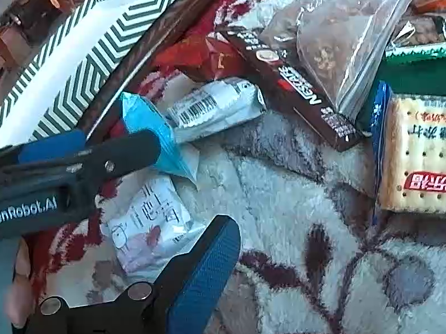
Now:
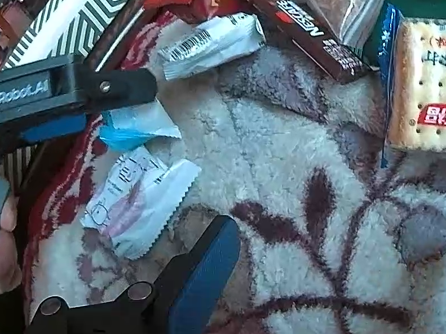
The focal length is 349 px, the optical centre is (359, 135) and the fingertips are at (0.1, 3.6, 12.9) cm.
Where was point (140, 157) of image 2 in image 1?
[164, 199]
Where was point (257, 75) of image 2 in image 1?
[262, 137]
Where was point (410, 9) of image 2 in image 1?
[399, 81]
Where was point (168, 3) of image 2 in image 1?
[178, 64]
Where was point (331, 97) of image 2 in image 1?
[328, 161]
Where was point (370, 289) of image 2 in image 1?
[363, 328]
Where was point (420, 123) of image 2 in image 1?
[406, 188]
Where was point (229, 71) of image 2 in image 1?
[234, 133]
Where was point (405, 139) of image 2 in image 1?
[393, 202]
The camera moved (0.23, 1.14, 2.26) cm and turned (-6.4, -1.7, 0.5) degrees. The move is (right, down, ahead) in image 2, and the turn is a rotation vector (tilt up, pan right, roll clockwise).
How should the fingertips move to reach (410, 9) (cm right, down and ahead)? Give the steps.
Same point in image 1: (399, 81)
Lens distortion: too large to triangulate
Depth: about 16.7 cm
Right of the camera: about 2.6 cm
Down from the camera: about -6.4 cm
Offset = (right, down, depth) - fingertips = (2.6, -6.4, 16.7) - (0.1, 3.6, 12.9) = (2.5, -10.0, 3.8) cm
Between the fingers? no
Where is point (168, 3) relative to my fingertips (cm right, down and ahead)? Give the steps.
Same point in image 1: (178, 64)
Lens distortion: too large to triangulate
Depth: about 17.1 cm
Right of the camera: about -11.2 cm
Down from the camera: about -7.7 cm
Offset = (right, down, depth) - fingertips = (-11.2, -7.7, 17.1) - (0.1, 3.6, 12.9) = (-11.3, -11.3, 4.2) cm
Between the fingers? no
